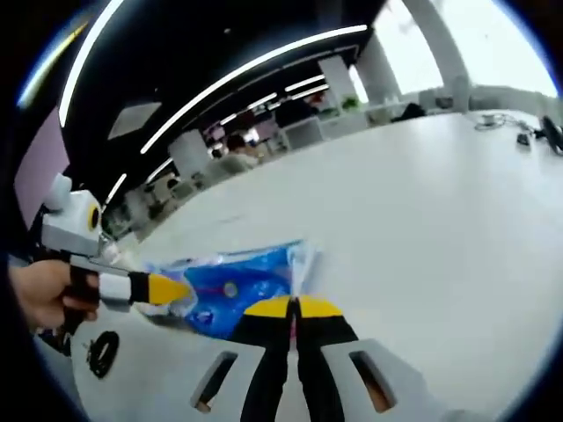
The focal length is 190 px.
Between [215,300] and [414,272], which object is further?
[215,300]

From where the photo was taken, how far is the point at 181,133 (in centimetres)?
439.1

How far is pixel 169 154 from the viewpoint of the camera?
4.405m

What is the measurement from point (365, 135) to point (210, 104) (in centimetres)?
523.3

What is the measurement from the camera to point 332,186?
33.4cm

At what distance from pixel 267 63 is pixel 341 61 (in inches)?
82.15

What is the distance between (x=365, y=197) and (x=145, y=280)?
0.934ft

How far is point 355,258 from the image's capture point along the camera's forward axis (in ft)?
0.538

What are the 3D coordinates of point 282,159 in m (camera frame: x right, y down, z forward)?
(-0.036, -0.256, 0.838)

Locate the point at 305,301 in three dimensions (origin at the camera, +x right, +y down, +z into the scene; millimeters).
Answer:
(9, 52, 101)

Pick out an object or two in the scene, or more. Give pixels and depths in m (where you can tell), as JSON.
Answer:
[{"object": "blue pack", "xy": [233, 290], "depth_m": 0.167}, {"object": "coiled black cable", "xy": [100, 351]}]

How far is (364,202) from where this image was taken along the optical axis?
24.3 cm

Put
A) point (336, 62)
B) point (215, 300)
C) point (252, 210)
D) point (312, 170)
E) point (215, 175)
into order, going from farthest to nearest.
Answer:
point (336, 62), point (215, 175), point (312, 170), point (252, 210), point (215, 300)

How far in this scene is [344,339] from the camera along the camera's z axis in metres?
0.061

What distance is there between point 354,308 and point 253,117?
3.458 m

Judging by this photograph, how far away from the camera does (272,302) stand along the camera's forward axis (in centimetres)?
10.0

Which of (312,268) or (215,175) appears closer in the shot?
(312,268)

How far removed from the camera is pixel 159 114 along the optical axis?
119.85 inches
